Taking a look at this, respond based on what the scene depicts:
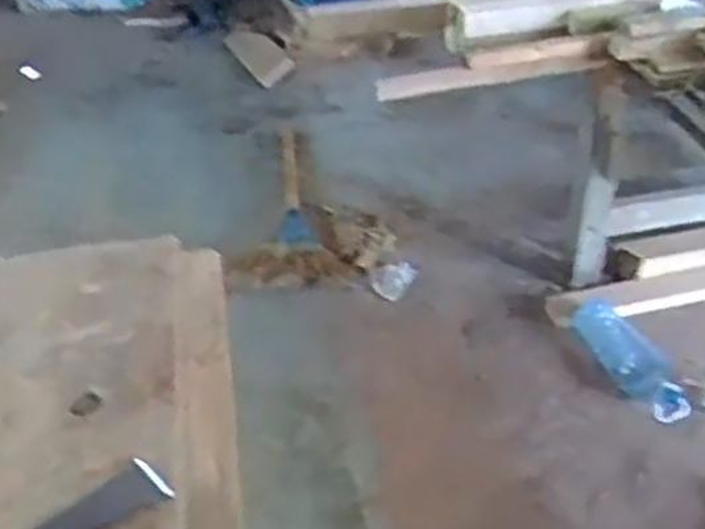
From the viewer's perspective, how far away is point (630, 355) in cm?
185.8

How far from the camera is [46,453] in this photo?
0.582 m

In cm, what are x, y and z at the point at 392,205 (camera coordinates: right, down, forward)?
(11.8, -16.9, 268.5)

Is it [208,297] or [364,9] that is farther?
[364,9]

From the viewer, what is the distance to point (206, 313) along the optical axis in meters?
0.697

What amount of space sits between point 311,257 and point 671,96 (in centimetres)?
96.9

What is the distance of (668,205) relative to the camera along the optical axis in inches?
81.70

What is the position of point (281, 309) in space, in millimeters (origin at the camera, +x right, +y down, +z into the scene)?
(-149, 98, 1993)

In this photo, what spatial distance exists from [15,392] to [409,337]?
4.605ft

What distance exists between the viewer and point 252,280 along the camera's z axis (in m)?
2.184

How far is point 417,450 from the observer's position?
1.710 metres

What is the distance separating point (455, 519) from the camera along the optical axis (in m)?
1.594

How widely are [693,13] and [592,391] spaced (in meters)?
0.774

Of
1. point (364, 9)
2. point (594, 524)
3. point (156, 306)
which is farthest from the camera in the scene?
point (594, 524)

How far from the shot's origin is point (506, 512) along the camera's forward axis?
160.3 cm

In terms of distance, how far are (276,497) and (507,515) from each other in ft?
1.331

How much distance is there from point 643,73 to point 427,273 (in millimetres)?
927

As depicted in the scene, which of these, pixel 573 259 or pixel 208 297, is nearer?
pixel 208 297

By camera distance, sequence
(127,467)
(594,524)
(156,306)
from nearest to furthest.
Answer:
(127,467)
(156,306)
(594,524)

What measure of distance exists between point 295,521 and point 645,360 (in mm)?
786

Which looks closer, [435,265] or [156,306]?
[156,306]

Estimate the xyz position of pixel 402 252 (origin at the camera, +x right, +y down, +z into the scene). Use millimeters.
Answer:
(128, -27, 2309)

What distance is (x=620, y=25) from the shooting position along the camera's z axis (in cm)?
137.6
